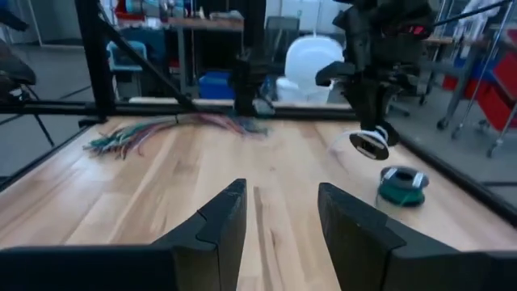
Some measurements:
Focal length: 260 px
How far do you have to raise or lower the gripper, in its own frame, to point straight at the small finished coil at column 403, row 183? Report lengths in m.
0.132 m down.
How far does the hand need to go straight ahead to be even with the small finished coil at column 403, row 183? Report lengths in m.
0.249 m.
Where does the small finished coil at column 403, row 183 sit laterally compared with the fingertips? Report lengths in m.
0.203 m right.
